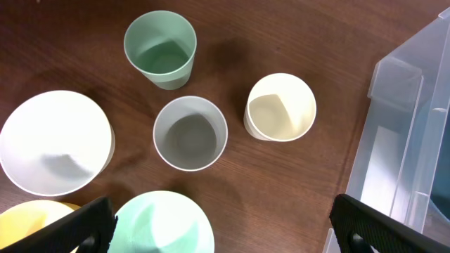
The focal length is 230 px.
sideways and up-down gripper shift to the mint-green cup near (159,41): Left: 8.6 cm; up: 4.1 cm.
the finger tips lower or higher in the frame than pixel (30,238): Higher.
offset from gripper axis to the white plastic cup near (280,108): Right: 7.7 cm; down: 4.6 cm.
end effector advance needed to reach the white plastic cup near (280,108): 23.1 cm.
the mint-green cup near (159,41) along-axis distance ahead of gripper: 24.6 cm.
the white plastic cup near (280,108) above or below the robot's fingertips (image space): Above.
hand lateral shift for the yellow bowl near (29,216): Left: 22.8 cm.
